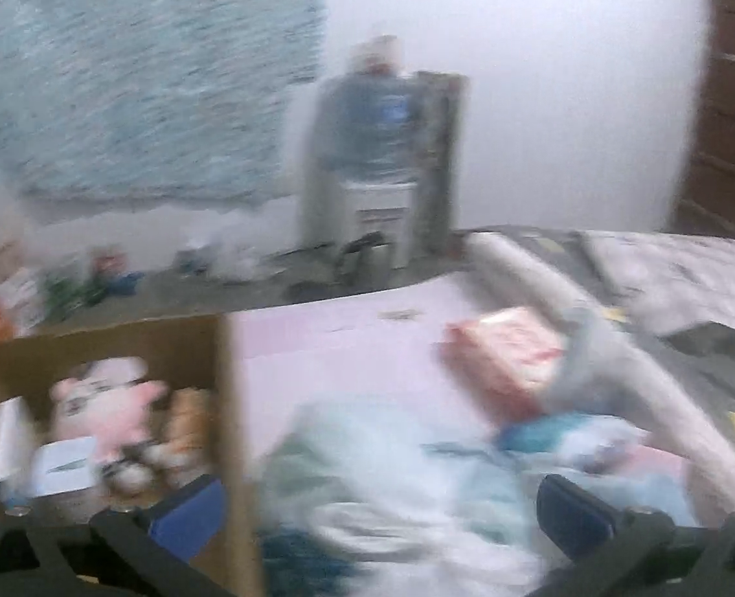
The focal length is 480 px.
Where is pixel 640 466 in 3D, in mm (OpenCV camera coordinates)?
(264, 153, 389)

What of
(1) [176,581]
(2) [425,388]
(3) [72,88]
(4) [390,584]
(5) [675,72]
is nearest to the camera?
(1) [176,581]

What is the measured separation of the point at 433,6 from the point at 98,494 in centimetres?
189.5

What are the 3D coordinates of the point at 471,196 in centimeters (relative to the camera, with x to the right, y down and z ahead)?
(44.9, -45.6, 205.5)

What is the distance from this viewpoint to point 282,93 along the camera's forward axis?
65.02 inches

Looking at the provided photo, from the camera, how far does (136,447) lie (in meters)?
0.39

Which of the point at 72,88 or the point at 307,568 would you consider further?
the point at 72,88

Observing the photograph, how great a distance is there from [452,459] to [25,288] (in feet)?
5.36

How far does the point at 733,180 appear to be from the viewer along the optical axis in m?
2.11

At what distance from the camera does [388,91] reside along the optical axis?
155.7 cm

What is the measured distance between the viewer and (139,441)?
15.49 inches

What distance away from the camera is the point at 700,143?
227.3 centimetres

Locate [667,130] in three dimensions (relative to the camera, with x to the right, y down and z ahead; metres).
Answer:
(1.697, -1.044, 2.291)

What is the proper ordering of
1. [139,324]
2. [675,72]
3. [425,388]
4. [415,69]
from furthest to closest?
[675,72], [415,69], [425,388], [139,324]

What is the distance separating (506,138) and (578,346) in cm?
178.2

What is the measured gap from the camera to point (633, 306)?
2.030 feet

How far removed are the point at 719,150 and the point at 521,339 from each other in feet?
8.63

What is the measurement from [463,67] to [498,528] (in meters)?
1.87

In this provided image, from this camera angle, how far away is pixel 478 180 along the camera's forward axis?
2032mm

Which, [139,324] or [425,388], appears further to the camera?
[425,388]

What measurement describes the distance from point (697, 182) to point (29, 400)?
3120 mm

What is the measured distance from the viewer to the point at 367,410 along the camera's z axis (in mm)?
343

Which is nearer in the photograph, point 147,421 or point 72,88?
point 147,421
